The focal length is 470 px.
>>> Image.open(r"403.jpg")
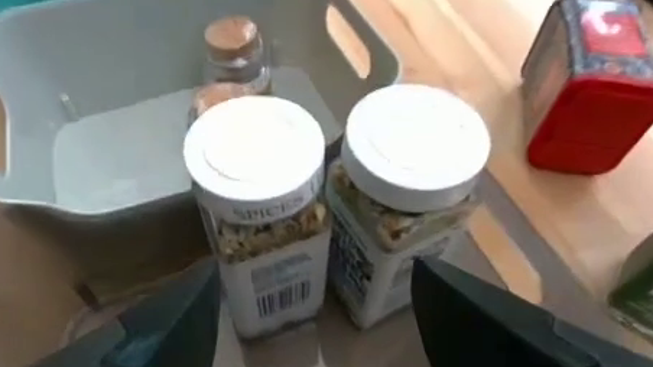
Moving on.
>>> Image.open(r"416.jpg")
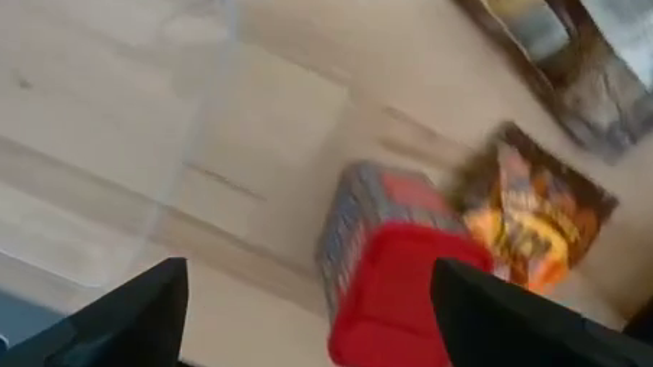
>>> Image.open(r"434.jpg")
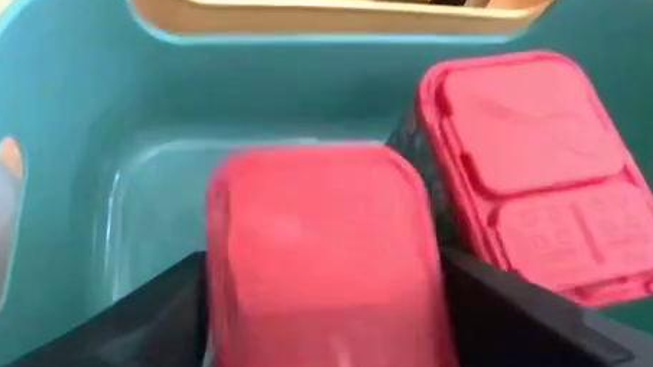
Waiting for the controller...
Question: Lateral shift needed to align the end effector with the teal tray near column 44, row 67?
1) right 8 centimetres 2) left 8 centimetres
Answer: 2) left 8 centimetres

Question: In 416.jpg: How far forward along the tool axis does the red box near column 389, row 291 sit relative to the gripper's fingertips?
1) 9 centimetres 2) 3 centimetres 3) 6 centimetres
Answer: 3) 6 centimetres

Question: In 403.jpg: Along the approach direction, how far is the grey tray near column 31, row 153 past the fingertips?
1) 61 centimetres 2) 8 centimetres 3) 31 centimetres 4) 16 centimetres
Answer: 4) 16 centimetres

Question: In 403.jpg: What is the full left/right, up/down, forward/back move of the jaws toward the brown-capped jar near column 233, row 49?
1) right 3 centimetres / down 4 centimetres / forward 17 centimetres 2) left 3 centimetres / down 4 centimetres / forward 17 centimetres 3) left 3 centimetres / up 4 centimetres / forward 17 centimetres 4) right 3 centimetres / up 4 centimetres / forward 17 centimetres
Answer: 3) left 3 centimetres / up 4 centimetres / forward 17 centimetres

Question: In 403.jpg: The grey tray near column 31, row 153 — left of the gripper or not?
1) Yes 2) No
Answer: 1) Yes

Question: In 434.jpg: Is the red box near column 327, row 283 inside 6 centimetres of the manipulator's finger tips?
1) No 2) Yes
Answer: 2) Yes

